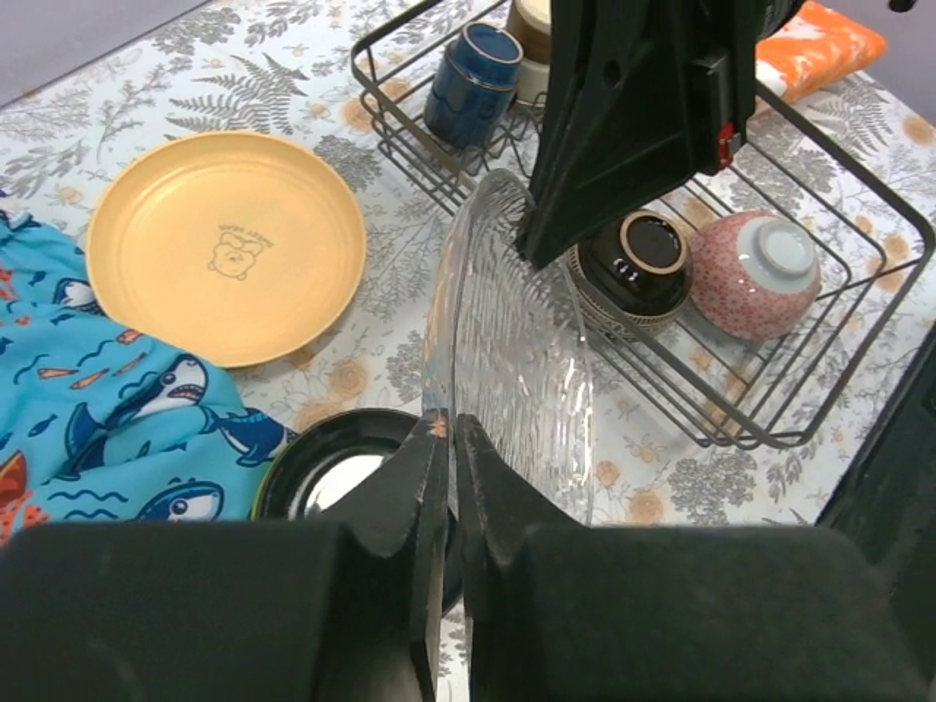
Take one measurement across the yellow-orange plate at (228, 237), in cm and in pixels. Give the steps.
Physical size ~ 19.8 cm
Opposite edges: (108, 189), (352, 296)
Size in the image = sqrt((352 - 108)**2 + (296 - 189)**2) = 266 px
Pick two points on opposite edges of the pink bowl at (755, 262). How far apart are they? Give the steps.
Physical size ~ 10.4 cm
Opposite edges: (753, 212), (757, 339)
Size in the image = sqrt((757 - 753)**2 + (339 - 212)**2) = 127 px
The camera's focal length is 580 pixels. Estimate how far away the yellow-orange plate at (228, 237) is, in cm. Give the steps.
Depth = focal length * physical size / size in the image = 580 * 19.8 / 266 = 43.2 cm
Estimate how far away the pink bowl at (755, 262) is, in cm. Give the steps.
Depth = focal length * physical size / size in the image = 580 * 10.4 / 127 = 47.5 cm
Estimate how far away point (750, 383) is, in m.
0.49
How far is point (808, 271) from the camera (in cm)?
44.6
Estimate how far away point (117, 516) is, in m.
0.32
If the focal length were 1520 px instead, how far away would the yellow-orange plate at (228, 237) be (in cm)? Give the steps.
Depth = focal length * physical size / size in the image = 1520 * 19.8 / 266 = 113.1 cm
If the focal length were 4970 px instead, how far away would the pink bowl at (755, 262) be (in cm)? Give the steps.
Depth = focal length * physical size / size in the image = 4970 * 10.4 / 127 = 407.0 cm
